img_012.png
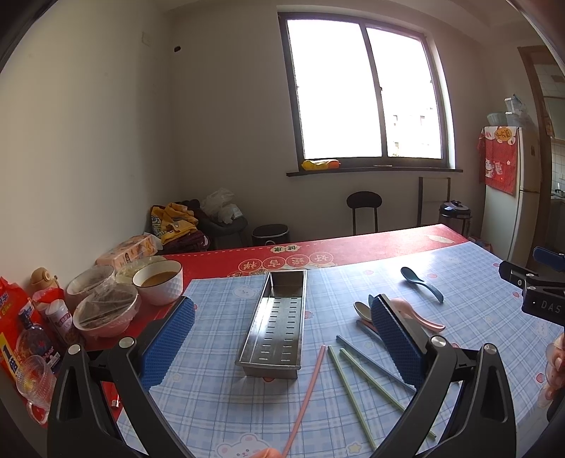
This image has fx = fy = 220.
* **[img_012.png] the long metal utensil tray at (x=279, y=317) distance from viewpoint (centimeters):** 42.3
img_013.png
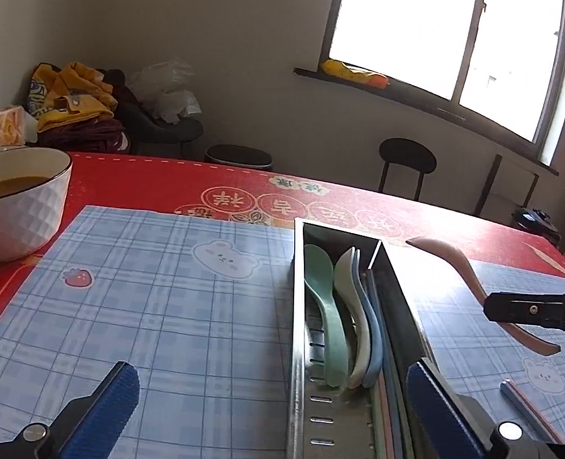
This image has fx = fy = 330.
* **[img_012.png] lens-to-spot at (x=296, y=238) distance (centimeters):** 153.1
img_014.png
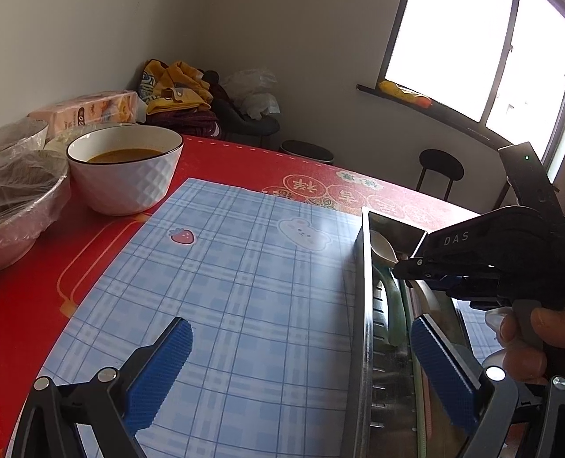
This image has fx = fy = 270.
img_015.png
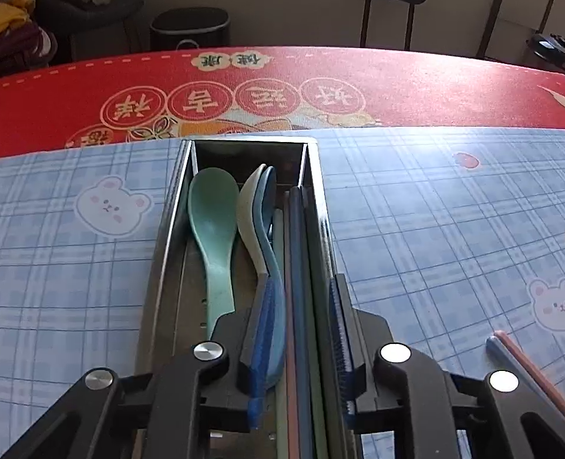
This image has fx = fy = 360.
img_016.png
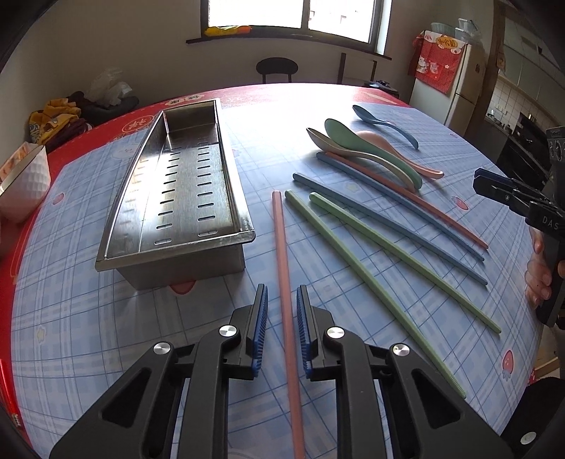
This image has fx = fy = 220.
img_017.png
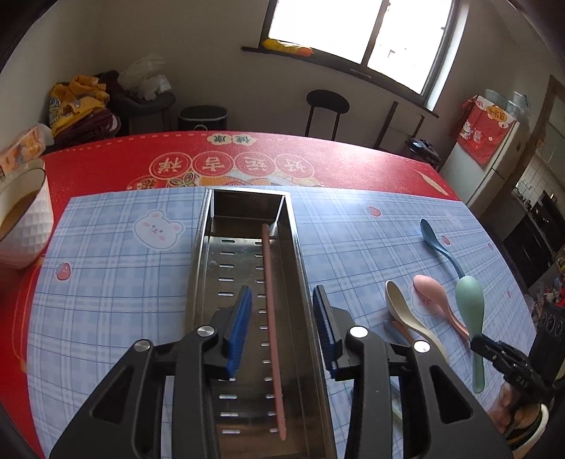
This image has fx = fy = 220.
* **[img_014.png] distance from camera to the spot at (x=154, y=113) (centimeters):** 60.4
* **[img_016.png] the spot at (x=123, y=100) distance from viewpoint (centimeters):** 65.7
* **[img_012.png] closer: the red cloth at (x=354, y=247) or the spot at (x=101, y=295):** spot at (x=101, y=295)
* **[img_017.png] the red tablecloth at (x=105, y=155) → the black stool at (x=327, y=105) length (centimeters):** 108.9
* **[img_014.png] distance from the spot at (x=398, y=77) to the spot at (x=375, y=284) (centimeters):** 132.0
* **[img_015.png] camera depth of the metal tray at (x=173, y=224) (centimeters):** 19.9
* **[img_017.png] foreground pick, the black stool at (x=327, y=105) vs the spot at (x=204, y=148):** spot at (x=204, y=148)
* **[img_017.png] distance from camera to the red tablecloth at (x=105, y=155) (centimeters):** 29.9
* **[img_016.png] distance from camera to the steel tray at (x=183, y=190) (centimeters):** 19.2
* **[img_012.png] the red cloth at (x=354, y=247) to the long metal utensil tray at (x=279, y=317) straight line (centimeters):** 39.0
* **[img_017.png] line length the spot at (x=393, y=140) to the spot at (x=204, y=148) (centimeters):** 154.1
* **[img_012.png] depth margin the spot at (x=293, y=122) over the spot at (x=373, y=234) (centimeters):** 52.9
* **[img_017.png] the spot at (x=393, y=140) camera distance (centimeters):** 138.9
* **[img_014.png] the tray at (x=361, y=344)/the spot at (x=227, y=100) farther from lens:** spot at (x=227, y=100)
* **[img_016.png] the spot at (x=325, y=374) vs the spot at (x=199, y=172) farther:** spot at (x=199, y=172)
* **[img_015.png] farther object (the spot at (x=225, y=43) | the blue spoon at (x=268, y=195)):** spot at (x=225, y=43)
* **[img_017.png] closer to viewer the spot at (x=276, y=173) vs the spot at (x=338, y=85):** spot at (x=276, y=173)
